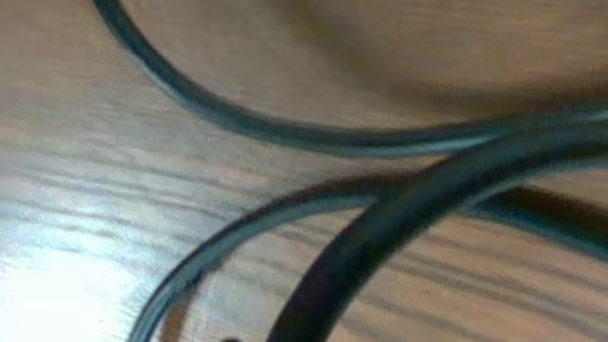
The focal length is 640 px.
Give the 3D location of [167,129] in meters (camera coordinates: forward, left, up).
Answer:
(0.167, 0.036, 0.011)

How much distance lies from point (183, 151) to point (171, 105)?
1.2 centimetres

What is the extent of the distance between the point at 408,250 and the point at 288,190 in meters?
0.032

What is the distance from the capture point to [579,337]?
13.9cm

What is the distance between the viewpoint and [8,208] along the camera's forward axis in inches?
7.68

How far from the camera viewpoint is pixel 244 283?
0.168 metres

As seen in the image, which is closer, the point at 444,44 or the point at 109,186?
the point at 444,44

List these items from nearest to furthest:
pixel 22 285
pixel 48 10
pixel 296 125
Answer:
pixel 296 125 < pixel 48 10 < pixel 22 285

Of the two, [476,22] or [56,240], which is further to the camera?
[56,240]

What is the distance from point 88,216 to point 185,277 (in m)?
0.035

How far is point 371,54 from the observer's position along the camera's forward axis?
14.3 centimetres

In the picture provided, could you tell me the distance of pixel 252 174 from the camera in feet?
0.526

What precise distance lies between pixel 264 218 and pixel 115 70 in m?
0.057

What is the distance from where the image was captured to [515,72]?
13.3 cm

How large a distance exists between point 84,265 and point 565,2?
0.473 ft

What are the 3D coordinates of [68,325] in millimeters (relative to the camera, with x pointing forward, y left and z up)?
(195, 73, -47)

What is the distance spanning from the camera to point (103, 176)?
0.178 meters

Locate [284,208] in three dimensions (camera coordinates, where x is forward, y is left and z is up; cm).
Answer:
(15.9, 0.5, -0.9)

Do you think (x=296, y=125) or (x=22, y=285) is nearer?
(x=296, y=125)

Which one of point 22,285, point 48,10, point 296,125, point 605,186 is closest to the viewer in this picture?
point 605,186

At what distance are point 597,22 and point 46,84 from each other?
0.141 m

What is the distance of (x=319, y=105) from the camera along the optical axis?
0.150m

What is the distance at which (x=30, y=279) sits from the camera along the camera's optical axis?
0.197m
